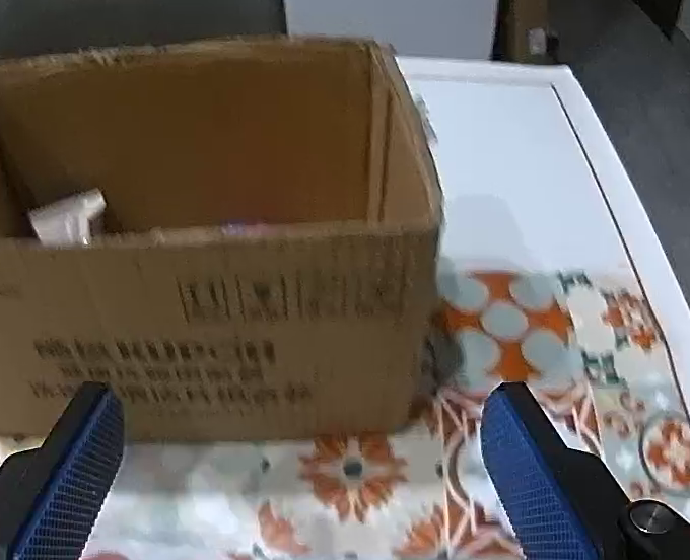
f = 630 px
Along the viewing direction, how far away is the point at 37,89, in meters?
0.30 meters

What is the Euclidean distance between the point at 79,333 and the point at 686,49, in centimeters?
274 centimeters

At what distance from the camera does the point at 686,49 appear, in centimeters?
225 centimeters

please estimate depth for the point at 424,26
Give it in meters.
1.37 meters

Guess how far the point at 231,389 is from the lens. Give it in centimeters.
27 centimeters

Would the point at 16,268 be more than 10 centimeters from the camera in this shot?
yes

